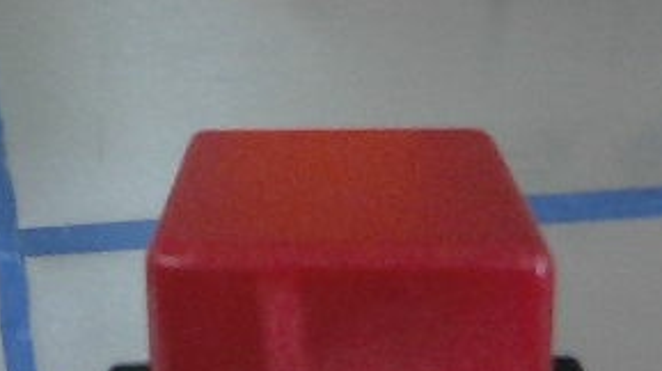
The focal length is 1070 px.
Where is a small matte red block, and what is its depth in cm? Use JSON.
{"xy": [351, 280], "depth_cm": 12.9}
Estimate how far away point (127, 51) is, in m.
0.344
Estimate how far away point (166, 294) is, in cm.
13.1
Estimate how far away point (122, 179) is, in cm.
35.6
